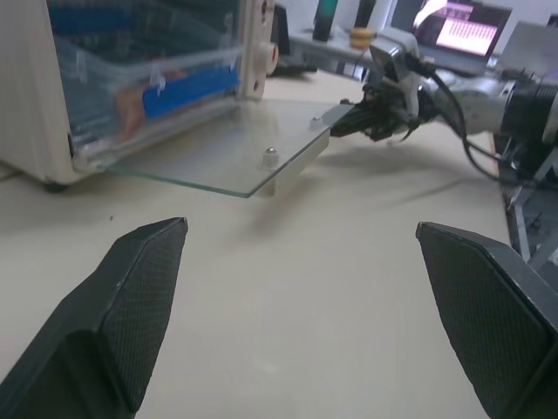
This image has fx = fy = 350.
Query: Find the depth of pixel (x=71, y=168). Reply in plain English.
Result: Pixel (x=71, y=168) lies at roughly 26.3 cm from the camera.
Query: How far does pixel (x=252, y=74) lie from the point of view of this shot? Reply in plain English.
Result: Seen from the camera, pixel (x=252, y=74) lies at a depth of 45.9 cm.
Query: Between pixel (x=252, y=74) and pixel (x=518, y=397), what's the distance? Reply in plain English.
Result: Going straight from pixel (x=252, y=74) to pixel (x=518, y=397) covers 46.0 cm.
